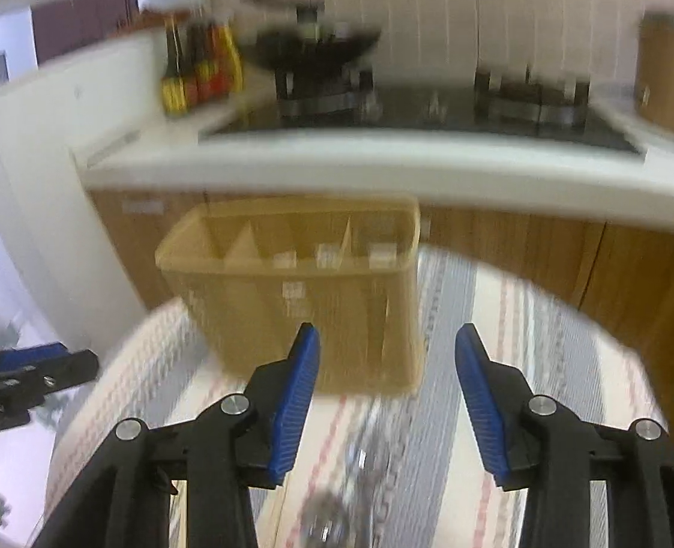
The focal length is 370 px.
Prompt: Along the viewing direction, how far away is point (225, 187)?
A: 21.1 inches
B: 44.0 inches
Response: A: 21.1 inches

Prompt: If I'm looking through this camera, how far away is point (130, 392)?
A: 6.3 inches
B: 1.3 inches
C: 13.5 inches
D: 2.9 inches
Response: C: 13.5 inches

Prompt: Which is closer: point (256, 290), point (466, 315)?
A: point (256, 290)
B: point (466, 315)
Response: A: point (256, 290)

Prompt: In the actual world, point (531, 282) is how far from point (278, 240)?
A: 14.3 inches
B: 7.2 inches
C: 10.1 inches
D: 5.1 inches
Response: A: 14.3 inches

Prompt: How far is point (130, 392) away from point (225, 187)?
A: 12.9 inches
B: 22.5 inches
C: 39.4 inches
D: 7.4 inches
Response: A: 12.9 inches

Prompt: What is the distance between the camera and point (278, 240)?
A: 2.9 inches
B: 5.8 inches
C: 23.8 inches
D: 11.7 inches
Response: D: 11.7 inches

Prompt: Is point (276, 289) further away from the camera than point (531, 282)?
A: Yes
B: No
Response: B: No

